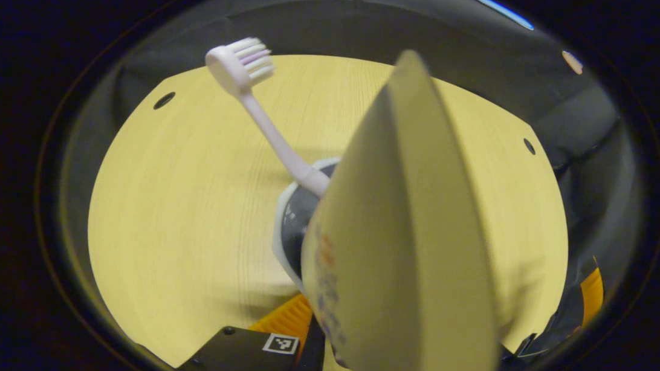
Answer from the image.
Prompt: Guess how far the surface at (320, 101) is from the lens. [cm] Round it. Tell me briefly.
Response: Measured from the camera, the surface at (320, 101) is 31 centimetres away.

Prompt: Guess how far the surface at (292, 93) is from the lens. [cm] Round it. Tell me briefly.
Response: Measured from the camera, the surface at (292, 93) is 32 centimetres away.

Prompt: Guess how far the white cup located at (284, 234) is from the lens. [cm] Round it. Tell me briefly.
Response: Measured from the camera, the white cup located at (284, 234) is 11 centimetres away.

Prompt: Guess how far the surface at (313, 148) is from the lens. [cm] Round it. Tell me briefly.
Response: Measured from the camera, the surface at (313, 148) is 27 centimetres away.

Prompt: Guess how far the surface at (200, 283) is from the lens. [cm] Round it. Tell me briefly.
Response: Measured from the camera, the surface at (200, 283) is 19 centimetres away.

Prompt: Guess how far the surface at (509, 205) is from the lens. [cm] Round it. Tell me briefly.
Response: Measured from the camera, the surface at (509, 205) is 25 centimetres away.

